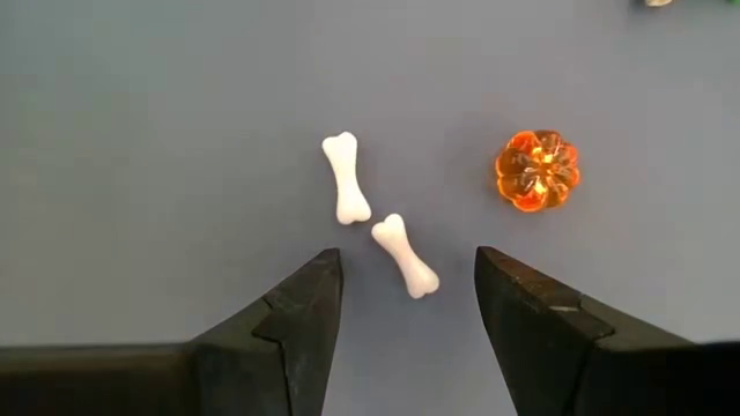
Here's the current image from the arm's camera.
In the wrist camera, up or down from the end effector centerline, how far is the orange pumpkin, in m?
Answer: 0.028 metres up
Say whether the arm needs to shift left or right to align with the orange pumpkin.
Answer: right
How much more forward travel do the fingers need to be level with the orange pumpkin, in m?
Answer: about 0.008 metres
